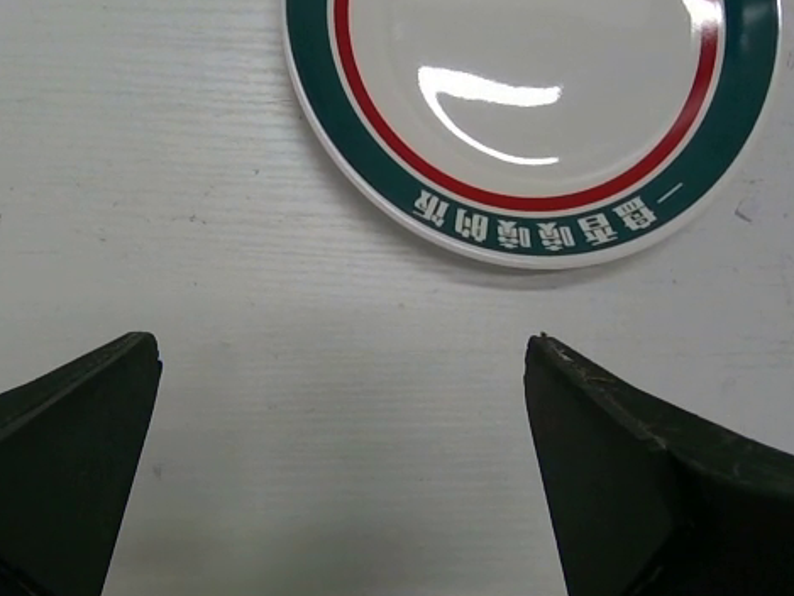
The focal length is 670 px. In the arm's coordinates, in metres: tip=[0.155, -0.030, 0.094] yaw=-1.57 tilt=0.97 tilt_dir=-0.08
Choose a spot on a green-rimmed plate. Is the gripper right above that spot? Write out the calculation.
Green-rimmed plate: at (530, 49)
Where the gripper would land: (321, 342)
Gap right in the picture ~ 0.076 m
Gap up in the picture ~ 0.107 m
Picture right, in the arm's axes = (cos(yaw), sin(yaw)) = (cos(-1.57), sin(-1.57)) = (0.001, -1.000)
Picture up, in the arm's axes = (-sin(yaw), cos(yaw)) = (1.000, 0.001)
Move = gap right * picture right + gap up * picture up = 0.076 * (0.001, -1.000) + 0.107 * (1.000, 0.001) = (0.107, -0.076) m
Target = tip + move = (0.155, -0.030) + (0.107, -0.076) = (0.262, -0.106) m
Length of the move = sqrt(0.107**2 + (-0.076)**2) = 0.131 m
Lined up (within 0.02 m)? 0.131 >= 0.02, so no
